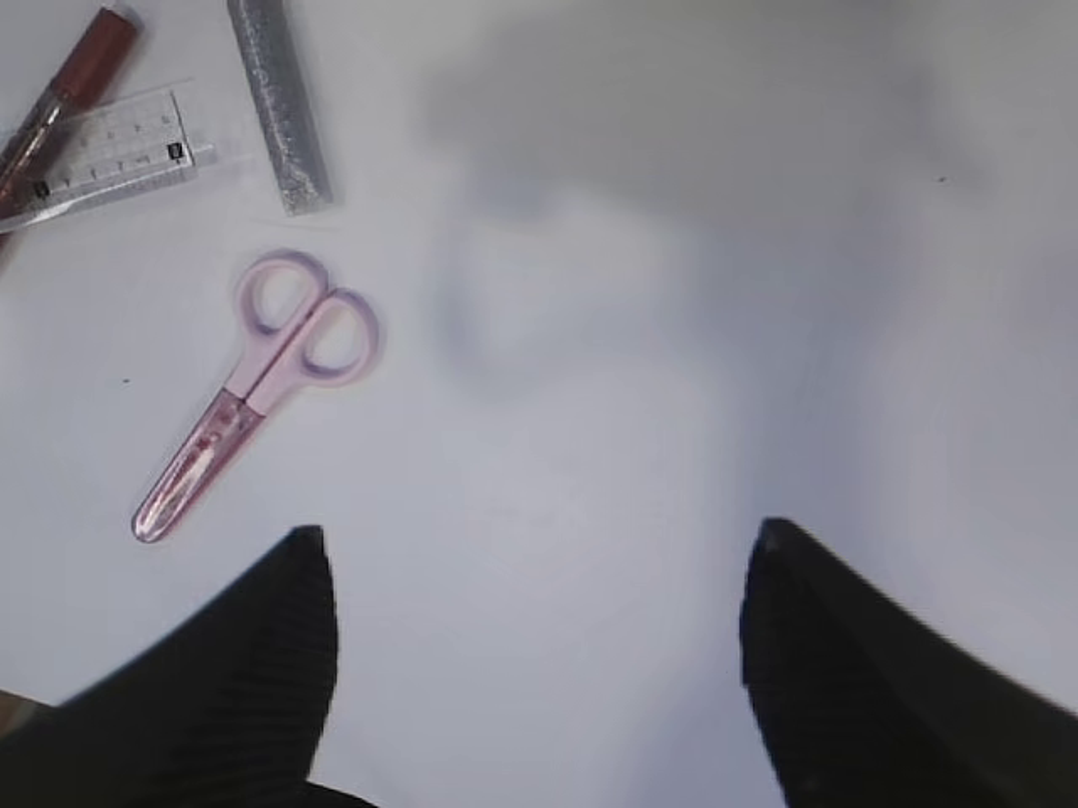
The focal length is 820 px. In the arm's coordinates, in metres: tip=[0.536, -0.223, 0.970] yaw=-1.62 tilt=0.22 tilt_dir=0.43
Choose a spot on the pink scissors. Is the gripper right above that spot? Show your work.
Pink scissors: pixel (251, 388)
Spot straight below the gripper: (574, 329)
Gap right in the picture: about -0.116 m
Gap up in the picture: about -0.023 m
Picture right, in the arm's axes = (cos(yaw), sin(yaw)) = (cos(-1.62), sin(-1.62)) = (-0.049, -0.999)
Picture up, in the arm's axes = (-sin(yaw), cos(yaw)) = (0.999, -0.049)
Move = gap right * picture right + gap up * picture up = -0.116 * (-0.049, -0.999) + (-0.023) * (0.999, -0.049) = (-0.017, 0.117) m
Target = tip + move = (0.536, -0.223) + (-0.017, 0.117) = (0.519, -0.106) m
Distance to move = sqrt((-0.017)^2 + 0.117^2) = 0.118 m
Lined up (within 0.02 m)? 0.118 >= 0.02, so no
